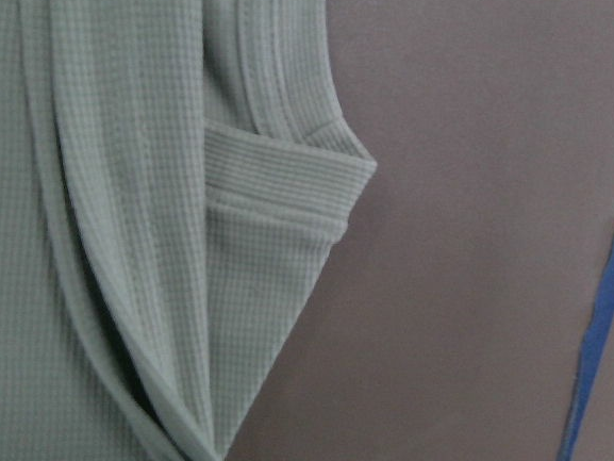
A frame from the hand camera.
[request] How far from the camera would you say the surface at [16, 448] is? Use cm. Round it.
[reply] That's 13 centimeters.
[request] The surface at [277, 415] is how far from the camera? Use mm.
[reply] I'd say 154 millimeters.
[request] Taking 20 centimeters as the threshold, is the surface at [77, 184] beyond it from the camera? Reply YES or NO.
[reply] NO.
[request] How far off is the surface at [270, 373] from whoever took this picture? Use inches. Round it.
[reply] Estimated at 6 inches.
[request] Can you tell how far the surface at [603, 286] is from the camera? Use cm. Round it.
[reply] The camera is 18 centimeters from the surface at [603, 286].
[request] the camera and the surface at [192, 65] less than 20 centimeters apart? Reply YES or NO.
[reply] YES.
